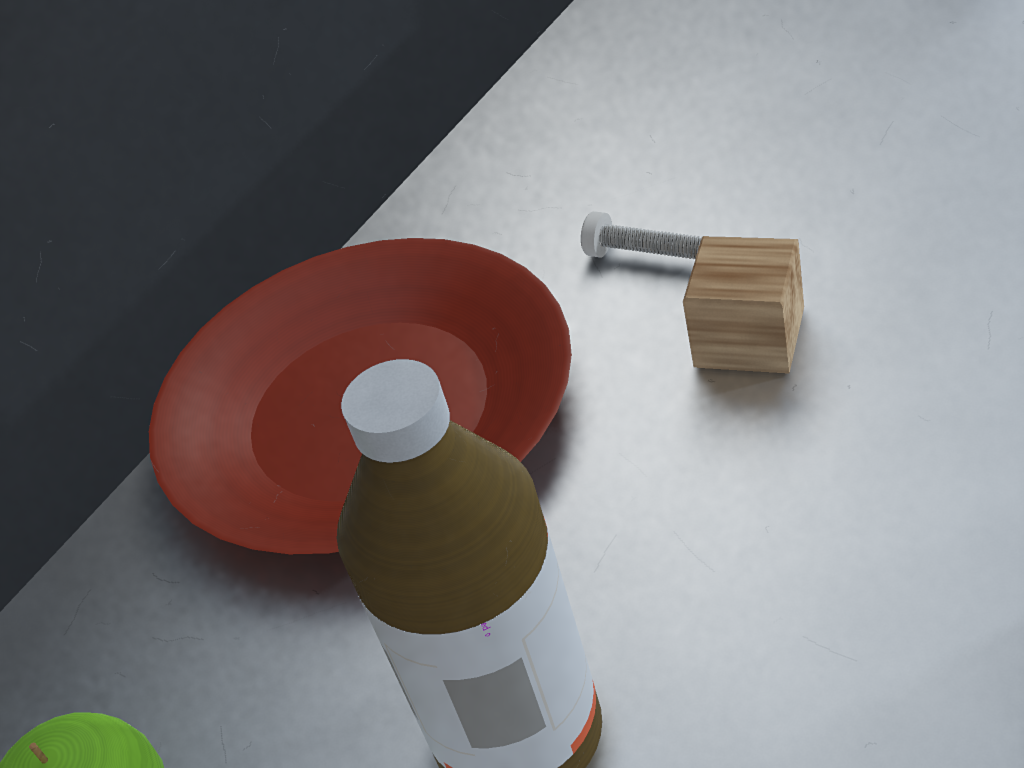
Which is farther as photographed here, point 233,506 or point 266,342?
point 266,342

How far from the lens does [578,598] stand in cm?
59.4

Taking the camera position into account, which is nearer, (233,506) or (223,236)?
(233,506)

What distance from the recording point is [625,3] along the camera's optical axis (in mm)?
908

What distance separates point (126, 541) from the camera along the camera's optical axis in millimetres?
670

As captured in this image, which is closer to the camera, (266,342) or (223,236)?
(266,342)

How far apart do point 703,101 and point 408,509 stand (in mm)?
452

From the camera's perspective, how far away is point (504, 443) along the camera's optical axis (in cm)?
64.3

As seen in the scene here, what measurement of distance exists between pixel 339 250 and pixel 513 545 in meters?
0.34

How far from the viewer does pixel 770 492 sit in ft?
2.01

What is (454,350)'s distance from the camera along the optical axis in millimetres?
709

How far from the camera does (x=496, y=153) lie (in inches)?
32.44

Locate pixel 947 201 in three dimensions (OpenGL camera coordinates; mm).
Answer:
(216, 90, -717)

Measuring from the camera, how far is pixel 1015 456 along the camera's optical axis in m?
0.60

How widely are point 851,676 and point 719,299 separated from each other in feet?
0.58

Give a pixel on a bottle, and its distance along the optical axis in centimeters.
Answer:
(462, 582), 44.3 centimeters

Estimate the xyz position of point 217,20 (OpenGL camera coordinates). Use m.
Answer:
(-0.187, 0.231, -0.919)

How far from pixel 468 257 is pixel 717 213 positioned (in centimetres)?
13.1

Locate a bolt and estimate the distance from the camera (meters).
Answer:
(633, 239), 0.723 meters
